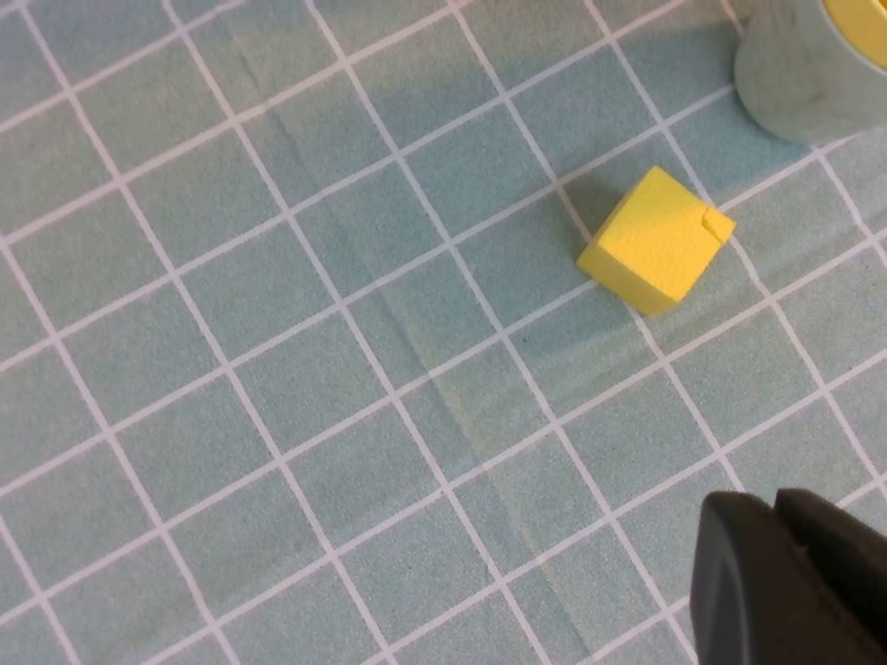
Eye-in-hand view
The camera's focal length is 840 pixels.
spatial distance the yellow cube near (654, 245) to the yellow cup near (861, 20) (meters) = 0.090
